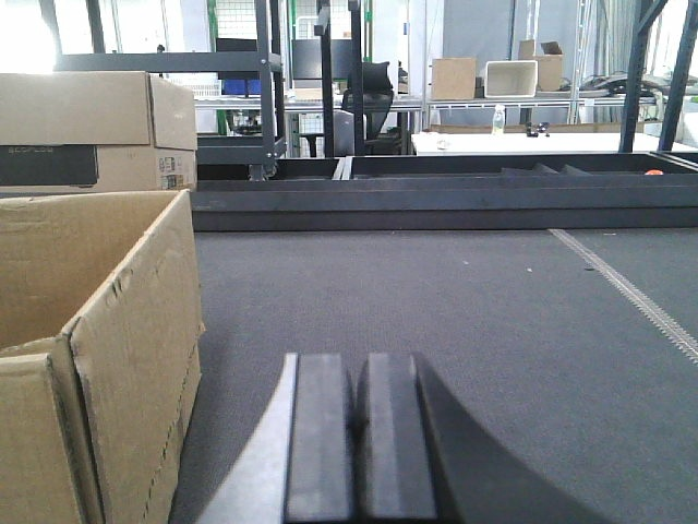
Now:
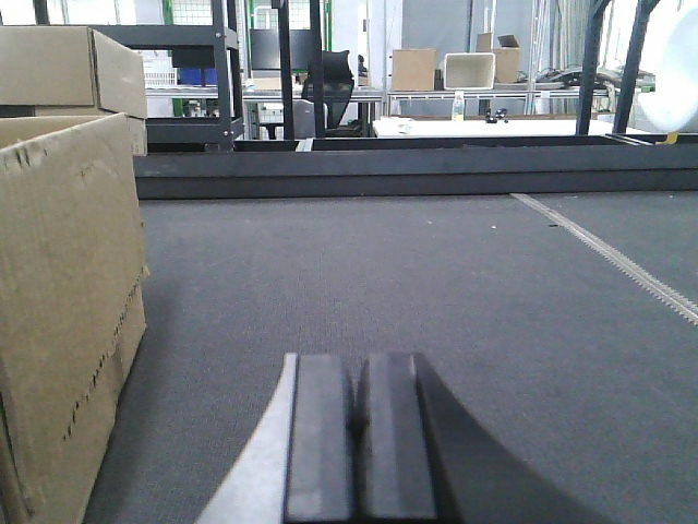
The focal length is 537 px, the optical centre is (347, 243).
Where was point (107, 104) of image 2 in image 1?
[162, 142]
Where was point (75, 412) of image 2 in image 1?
[151, 489]
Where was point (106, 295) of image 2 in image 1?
[173, 369]
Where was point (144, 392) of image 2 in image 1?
[202, 447]
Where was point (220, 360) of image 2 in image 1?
hidden
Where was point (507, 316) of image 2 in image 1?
[539, 375]
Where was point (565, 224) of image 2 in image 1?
[601, 268]
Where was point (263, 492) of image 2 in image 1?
on the gripper
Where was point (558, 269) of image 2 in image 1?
[592, 321]
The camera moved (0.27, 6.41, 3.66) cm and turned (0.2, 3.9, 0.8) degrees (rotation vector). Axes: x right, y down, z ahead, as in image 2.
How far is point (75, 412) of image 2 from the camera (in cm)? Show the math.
In image 1: (151, 489)
Lens distortion: small
With the camera's turn undone = (151, 489) rotated by (-0.2, -3.9, -0.8) degrees = (112, 501)
Shift in y = 501 - 412 = 89 px
Pixels from centre = 501 - 243 = 258 px
Depth = (focal length * move down - pixels from centre * move ahead) / shift = (537 * 6.41 - 258 * 3.66) / 89 = (3442.17 - 944.28) / 89 = 2497.89 / 89 = 28.1 cm
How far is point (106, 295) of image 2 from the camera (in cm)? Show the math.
In image 1: (173, 369)
Lens distortion: small
With the camera's turn undone = (173, 369) rotated by (-0.2, -3.9, -0.8) degrees = (133, 377)
Shift in y = 377 - 295 = 82 px
Pixels from centre = 377 - 243 = 134 px
Depth = (focal length * move down - pixels from centre * move ahead) / shift = (537 * 6.41 - 134 * 3.66) / 82 = (3442.17 - 490.44) / 82 = 2951.73 / 82 = 36.0 cm
